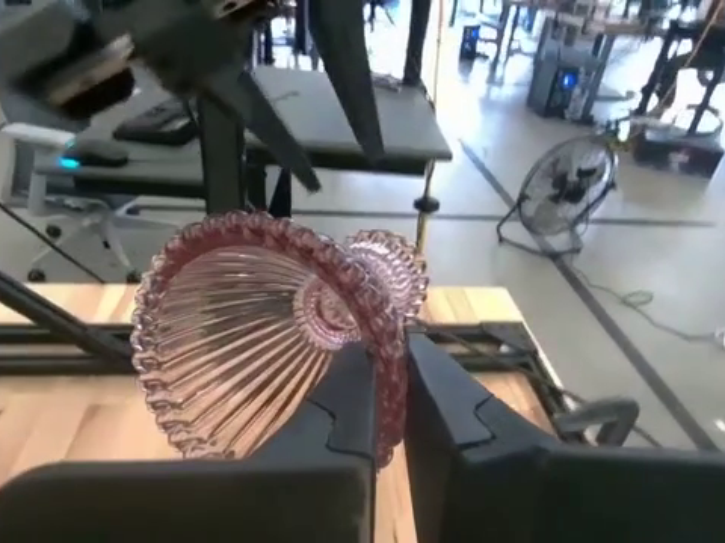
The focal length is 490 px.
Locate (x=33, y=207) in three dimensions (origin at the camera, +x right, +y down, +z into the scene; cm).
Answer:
(-128.4, -25.1, 184.1)

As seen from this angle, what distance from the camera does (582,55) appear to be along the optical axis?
4.384m

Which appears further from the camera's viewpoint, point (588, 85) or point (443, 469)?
point (588, 85)

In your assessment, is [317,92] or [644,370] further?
[644,370]

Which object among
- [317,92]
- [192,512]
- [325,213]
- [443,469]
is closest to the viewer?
[192,512]

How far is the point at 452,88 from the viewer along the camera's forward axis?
16.813ft

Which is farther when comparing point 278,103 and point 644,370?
point 644,370

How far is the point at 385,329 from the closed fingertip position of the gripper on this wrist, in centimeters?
1.7

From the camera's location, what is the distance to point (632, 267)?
2575 mm

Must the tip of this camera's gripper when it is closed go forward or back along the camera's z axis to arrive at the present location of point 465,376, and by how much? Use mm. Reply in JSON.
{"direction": "back", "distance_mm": 24}

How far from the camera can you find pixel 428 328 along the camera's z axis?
0.668m

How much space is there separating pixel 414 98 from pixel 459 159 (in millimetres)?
2604

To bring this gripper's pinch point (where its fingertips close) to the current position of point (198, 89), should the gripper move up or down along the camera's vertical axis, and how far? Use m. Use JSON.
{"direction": "up", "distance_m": 0.083}

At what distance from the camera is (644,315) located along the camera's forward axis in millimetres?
2233

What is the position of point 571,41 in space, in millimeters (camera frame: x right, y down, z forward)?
(1842, -2035, 4414)

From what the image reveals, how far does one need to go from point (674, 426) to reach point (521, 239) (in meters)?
1.254

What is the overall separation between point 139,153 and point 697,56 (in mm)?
4077

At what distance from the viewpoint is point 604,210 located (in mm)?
3121

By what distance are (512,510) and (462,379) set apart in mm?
34

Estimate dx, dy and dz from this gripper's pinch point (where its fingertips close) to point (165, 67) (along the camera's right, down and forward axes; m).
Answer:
(-0.072, -0.088, 0.053)

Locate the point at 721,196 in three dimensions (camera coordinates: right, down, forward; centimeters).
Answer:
(240.7, -50.3, 340.5)

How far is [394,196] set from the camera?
295.4 centimetres

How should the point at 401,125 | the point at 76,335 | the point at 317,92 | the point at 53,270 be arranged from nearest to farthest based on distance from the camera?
1. the point at 76,335
2. the point at 401,125
3. the point at 317,92
4. the point at 53,270

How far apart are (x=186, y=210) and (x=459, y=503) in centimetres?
271.4

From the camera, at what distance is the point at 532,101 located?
4.756 meters

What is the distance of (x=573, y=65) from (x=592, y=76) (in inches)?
7.74

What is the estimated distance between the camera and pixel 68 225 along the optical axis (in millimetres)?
2141
